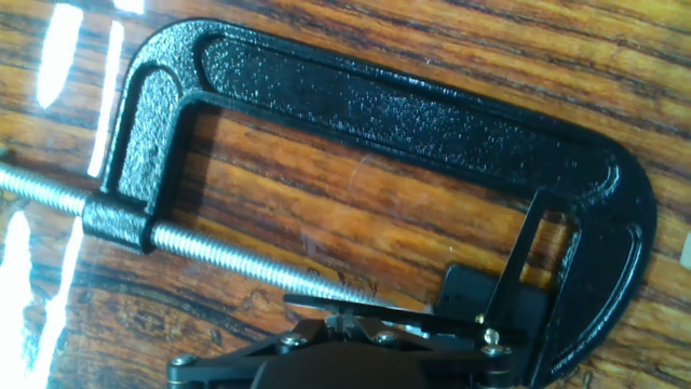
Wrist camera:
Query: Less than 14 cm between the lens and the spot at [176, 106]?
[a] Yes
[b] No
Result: b
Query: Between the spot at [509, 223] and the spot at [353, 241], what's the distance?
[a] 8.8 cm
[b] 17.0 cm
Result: a
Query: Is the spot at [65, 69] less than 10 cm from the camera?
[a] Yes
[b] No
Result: b
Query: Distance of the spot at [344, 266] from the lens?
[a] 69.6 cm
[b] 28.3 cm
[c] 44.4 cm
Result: b
